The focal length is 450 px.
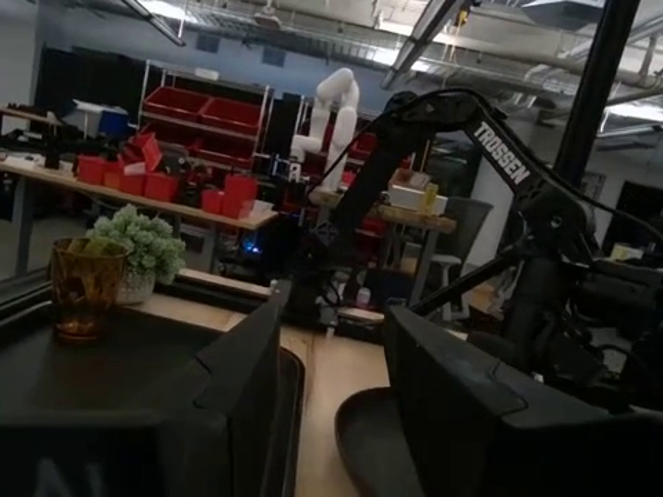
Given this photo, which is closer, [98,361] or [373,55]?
[98,361]

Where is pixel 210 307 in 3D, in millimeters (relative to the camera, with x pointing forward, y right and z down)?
(770, -213, 103)

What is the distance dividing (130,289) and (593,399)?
0.77 meters

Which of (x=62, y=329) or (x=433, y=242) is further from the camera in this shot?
(x=433, y=242)

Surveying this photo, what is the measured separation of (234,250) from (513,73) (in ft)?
12.26

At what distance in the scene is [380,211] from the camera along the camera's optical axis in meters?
2.35

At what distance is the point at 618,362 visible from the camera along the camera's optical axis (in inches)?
31.74

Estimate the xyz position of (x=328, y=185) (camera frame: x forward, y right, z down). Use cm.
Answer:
(246.2, -2.4, -34.4)

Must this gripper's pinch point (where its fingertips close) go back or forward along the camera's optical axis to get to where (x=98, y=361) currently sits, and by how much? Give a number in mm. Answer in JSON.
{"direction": "forward", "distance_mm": 383}

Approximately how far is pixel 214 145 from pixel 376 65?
2.26 meters

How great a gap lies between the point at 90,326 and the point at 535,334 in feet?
1.73

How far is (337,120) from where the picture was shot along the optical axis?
2.43 metres

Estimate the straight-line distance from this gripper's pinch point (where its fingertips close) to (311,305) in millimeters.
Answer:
667

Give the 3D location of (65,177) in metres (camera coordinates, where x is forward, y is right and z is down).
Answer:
(2.486, -1.548, -0.415)

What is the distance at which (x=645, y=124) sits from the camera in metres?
4.71

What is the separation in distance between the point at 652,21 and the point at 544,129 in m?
2.05

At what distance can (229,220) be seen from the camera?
7.764 feet

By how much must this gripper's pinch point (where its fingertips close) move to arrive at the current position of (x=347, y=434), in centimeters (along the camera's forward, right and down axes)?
(35.8, 1.4, 17.4)

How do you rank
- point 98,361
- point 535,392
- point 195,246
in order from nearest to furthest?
1. point 535,392
2. point 98,361
3. point 195,246

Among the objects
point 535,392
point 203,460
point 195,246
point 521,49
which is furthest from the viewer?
point 521,49

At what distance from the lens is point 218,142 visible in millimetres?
4128

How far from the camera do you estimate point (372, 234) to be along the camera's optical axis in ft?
11.49

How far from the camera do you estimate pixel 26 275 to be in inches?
115.96

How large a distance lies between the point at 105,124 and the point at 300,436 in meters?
4.42

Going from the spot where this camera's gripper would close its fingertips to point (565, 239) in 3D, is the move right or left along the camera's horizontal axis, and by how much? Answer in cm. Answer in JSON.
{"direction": "right", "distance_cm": 25.7}

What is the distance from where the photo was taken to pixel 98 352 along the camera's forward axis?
51.0 cm

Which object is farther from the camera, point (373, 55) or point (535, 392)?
point (373, 55)
